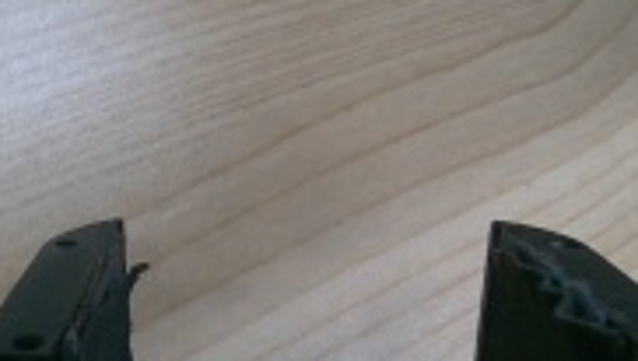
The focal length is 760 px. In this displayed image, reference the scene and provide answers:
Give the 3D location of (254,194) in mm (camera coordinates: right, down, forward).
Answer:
(-11, 2, 126)

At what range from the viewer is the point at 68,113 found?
0.113m

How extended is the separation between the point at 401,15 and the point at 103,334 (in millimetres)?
88

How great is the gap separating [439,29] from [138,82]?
6.0 centimetres

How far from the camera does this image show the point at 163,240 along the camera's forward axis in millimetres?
118

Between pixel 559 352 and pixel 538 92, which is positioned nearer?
pixel 559 352

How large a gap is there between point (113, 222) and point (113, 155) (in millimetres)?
11

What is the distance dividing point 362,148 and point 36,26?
5.8cm

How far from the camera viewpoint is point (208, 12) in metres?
0.126

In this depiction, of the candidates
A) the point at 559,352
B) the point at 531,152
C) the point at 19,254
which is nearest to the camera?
the point at 559,352

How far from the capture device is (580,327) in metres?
0.080

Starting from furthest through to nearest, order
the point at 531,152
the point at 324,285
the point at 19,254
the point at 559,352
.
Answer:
the point at 531,152 > the point at 324,285 > the point at 19,254 > the point at 559,352

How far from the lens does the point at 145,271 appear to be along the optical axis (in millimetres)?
116

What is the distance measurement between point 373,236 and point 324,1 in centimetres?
4.2

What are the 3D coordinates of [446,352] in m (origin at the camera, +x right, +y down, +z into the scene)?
(0.023, 0.032, 0.141)

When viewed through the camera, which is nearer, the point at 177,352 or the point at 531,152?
the point at 177,352

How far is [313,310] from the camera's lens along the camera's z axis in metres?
0.129

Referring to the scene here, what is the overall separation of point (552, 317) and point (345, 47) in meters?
0.069

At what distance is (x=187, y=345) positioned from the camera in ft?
0.385

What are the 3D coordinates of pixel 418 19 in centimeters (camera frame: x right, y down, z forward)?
(1.8, -2.9, 14.6)

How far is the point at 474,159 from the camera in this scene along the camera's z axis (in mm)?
149

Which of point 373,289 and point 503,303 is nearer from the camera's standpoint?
point 503,303

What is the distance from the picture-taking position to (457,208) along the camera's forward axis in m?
0.146
